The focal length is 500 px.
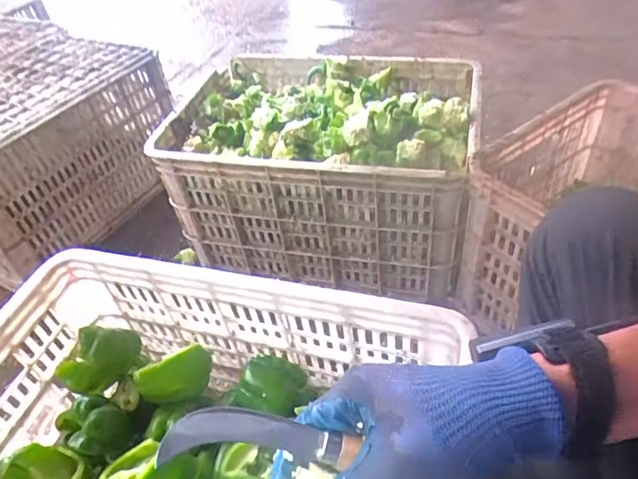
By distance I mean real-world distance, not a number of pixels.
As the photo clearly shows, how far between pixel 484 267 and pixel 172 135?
549mm

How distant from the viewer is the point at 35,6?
1645 mm

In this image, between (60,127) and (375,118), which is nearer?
(375,118)

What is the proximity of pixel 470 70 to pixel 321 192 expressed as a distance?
12.99 inches

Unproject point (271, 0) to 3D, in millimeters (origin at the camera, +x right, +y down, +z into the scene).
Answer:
(-165, -831, 1739)

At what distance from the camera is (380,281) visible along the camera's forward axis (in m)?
0.82

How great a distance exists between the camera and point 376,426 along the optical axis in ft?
0.89

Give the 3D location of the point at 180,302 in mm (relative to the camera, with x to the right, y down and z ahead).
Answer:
(-171, 78, 617)

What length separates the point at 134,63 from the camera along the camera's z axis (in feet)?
3.56

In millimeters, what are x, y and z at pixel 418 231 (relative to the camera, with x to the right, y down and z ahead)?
(145, -12, 728)

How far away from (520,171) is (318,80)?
38.1 cm

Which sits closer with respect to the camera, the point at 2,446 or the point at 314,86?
the point at 2,446

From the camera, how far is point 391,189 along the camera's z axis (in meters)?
0.69

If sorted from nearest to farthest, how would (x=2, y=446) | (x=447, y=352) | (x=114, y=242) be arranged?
(x=447, y=352), (x=2, y=446), (x=114, y=242)

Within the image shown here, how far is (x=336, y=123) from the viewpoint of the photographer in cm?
73.8

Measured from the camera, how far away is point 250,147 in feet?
2.70

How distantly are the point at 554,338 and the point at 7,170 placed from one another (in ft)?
3.09

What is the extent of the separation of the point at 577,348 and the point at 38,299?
57.8 centimetres

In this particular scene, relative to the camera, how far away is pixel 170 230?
100.3 cm

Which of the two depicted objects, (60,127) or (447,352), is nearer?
(447,352)

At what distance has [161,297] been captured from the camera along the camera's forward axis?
0.62m

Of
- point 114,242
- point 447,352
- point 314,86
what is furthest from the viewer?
point 114,242

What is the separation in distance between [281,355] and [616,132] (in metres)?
0.63
